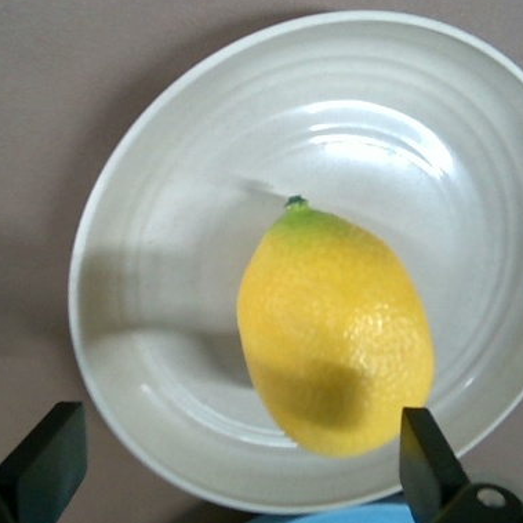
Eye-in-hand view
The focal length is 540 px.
- gripper tip distance to the beige plate at (494,141) (inches): 5.5
- gripper tip distance to the lemon at (336,330) (inches): 1.7
